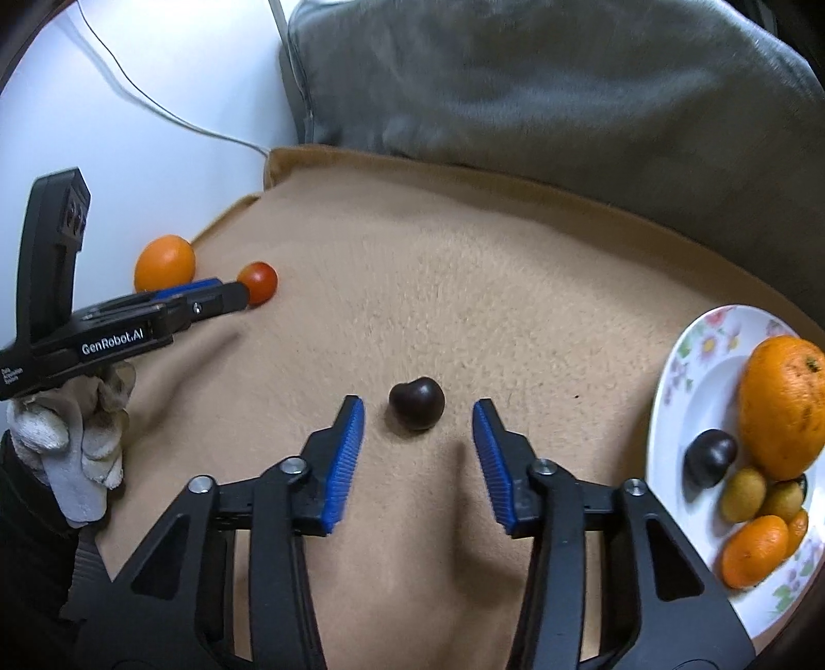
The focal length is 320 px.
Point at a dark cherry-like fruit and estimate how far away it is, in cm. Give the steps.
Location: (416, 403)
Edge pixels: (392, 413), (445, 398)
Apparent span = √((445 − 392)² + (413 − 398)²) = 55 px
True span ≈ 2.4 cm
Distance from the camera = focal length × true span ÷ apparent span = 320 × 2.4 ÷ 55 = 14.0 cm
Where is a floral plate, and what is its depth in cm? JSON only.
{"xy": [686, 371], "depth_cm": 10.4}
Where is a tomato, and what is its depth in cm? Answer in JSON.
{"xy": [258, 282], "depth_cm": 20.5}
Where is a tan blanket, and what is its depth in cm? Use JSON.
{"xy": [464, 284], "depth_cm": 18.8}
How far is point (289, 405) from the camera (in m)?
0.16
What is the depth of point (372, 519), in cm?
11.9
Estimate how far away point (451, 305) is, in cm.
18.0
